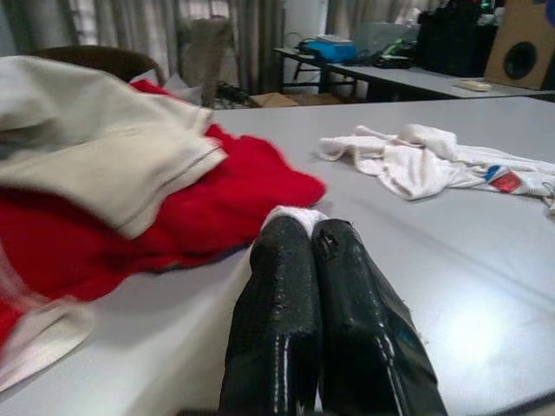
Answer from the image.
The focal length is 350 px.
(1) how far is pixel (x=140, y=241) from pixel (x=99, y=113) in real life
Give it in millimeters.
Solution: 110
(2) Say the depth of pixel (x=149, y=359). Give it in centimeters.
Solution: 22.4
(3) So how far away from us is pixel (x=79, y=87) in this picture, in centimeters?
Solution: 26.3
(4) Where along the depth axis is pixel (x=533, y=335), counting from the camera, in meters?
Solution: 0.248
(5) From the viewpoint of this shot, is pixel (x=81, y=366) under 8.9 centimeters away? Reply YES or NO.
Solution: NO
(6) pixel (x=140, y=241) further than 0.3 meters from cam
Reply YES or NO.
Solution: NO
